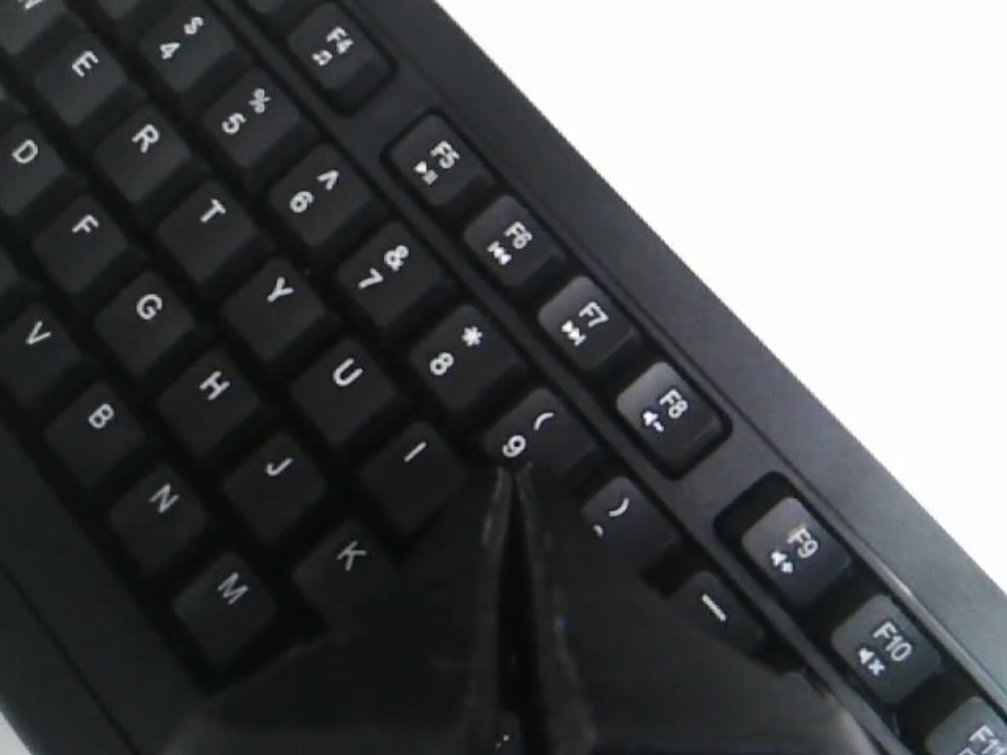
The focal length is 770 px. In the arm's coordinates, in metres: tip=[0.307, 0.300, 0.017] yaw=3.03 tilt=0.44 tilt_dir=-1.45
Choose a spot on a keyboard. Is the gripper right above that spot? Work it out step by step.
Keyboard: pixel (317, 279)
Spot straight below the gripper: (514, 555)
Offset right in the image ≈ -0.035 m
Offset up in the image ≈ 0.045 m
Image right, in the arm's axes = (cos(yaw), sin(yaw)) = (cos(3.03), sin(3.03)) = (-0.994, 0.111)
Image up, in the arm's axes = (-sin(yaw), cos(yaw)) = (-0.111, -0.994)
Move = offset right · image right + offset up · image up = -0.035 · (-0.994, 0.111) + 0.045 · (-0.111, -0.994) = (0.030, -0.049) m
New position = tip + move = (0.307, 0.300) + (0.030, -0.049) = (0.337, 0.251) m
Distance to move = √(0.030² + (-0.049)²) = 0.057 m
Lined up (within 0.02 m)? 0.057 ≥ 0.02, so no
